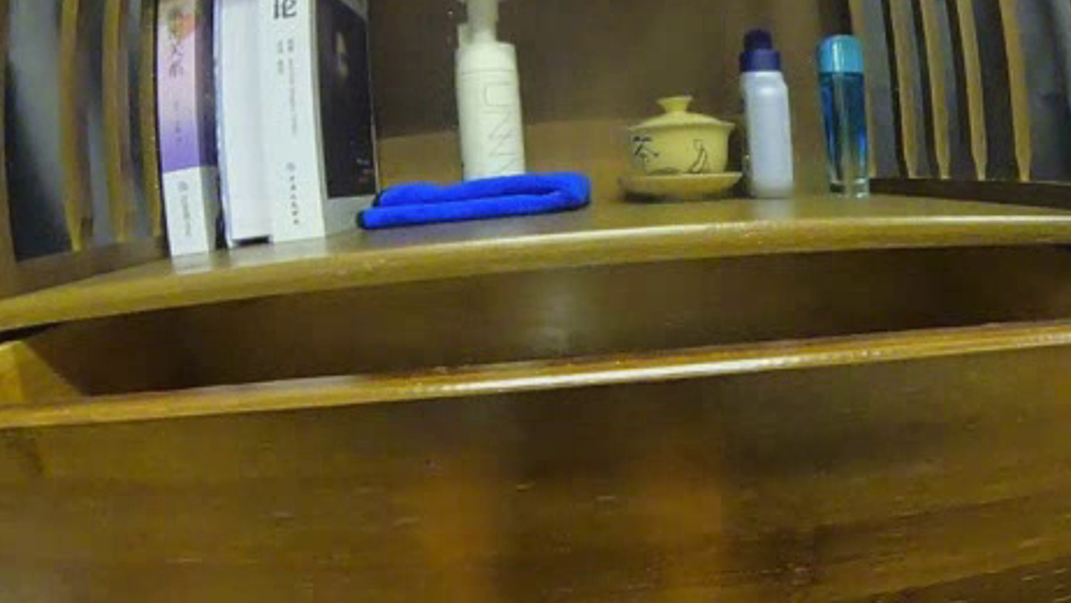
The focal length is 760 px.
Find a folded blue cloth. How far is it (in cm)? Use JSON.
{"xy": [478, 202], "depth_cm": 44.8}
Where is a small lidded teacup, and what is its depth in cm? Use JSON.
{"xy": [685, 144], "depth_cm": 47.9}
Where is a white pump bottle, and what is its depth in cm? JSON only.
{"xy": [485, 86], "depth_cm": 46.8}
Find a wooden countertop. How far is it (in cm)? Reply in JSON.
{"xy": [576, 235], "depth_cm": 27.2}
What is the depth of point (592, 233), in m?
0.27
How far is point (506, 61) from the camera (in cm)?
46.8
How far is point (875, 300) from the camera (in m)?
0.38
